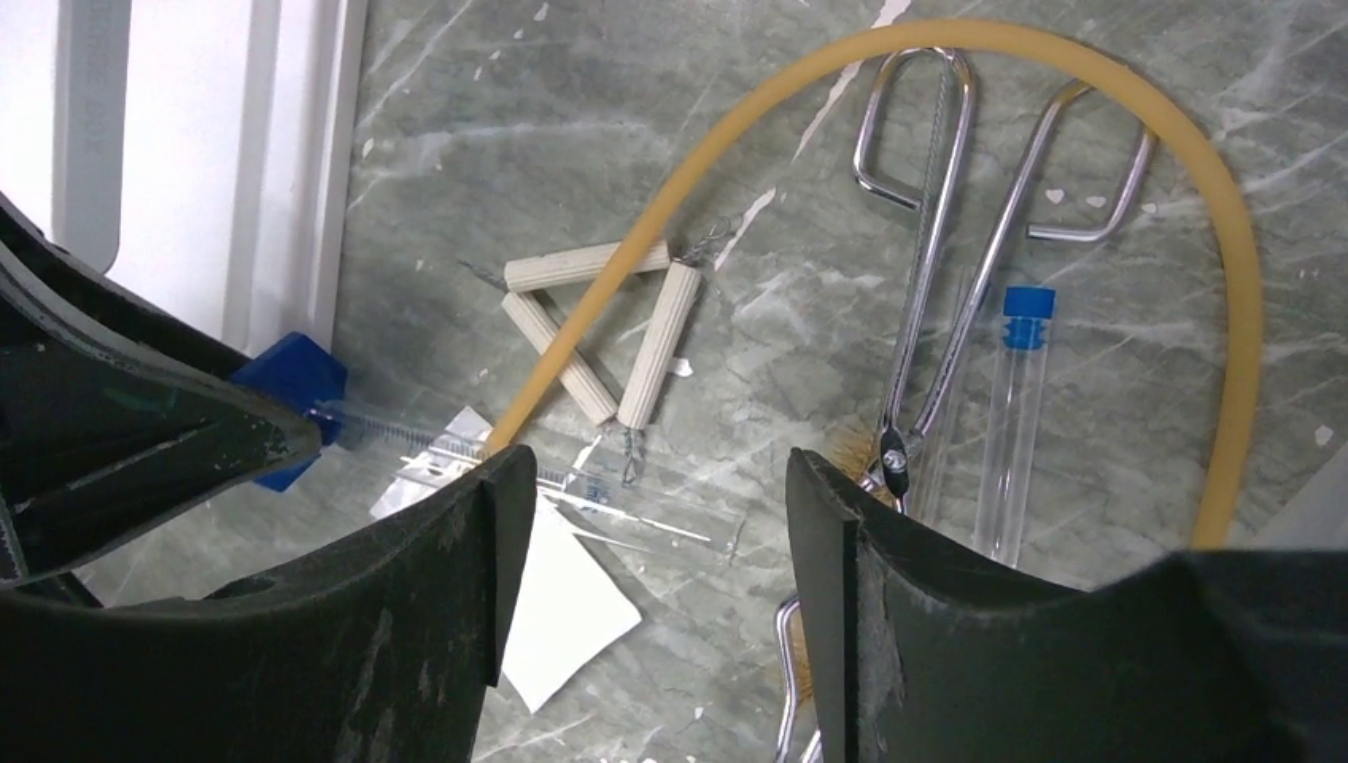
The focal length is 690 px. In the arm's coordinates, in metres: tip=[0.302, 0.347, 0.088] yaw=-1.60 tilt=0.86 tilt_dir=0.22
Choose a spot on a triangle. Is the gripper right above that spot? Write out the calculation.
Triangle: at (581, 263)
Where the gripper would land: (737, 426)
Offset right in the image ≈ -0.048 m
Offset up in the image ≈ 0.053 m
Image right, in the arm's axes = (cos(yaw), sin(yaw)) = (cos(-1.60), sin(-1.60)) = (-0.029, -1.000)
Image up, in the arm's axes = (-sin(yaw), cos(yaw)) = (1.000, -0.029)
Move = offset right · image right + offset up · image up = -0.048 · (-0.029, -1.000) + 0.053 · (1.000, -0.029) = (0.054, 0.046) m
Target = tip + move = (0.302, 0.347) + (0.054, 0.046) = (0.356, 0.393) m
Length of the move = √(0.054² + 0.046²) = 0.071 m
Lined up (within 0.02 m)? 0.071 ≥ 0.02, so no
